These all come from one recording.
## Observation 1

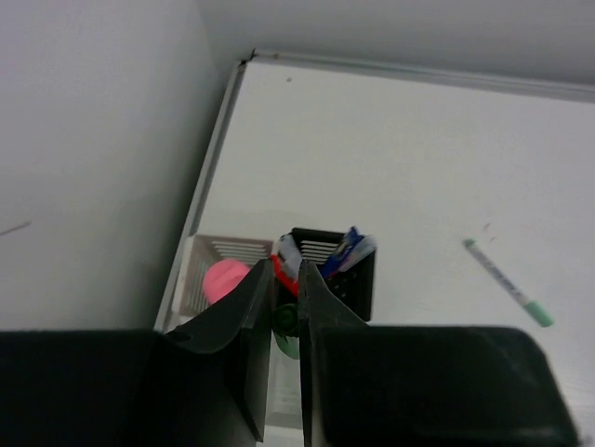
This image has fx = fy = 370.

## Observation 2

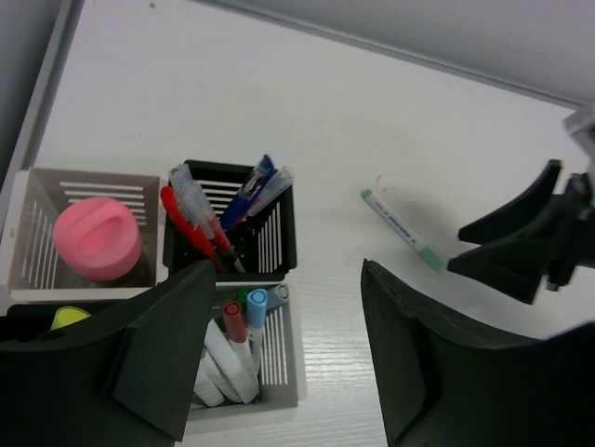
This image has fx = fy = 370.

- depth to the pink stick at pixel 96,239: 7.5 inches.
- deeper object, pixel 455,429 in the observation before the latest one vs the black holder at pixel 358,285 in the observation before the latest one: The black holder at pixel 358,285 in the observation before the latest one.
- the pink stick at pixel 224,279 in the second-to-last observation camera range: 11.3 inches.
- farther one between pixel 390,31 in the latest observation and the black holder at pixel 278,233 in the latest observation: Pixel 390,31 in the latest observation.
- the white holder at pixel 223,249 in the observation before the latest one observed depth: 14.4 inches.
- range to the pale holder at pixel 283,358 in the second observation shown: 9.4 inches.
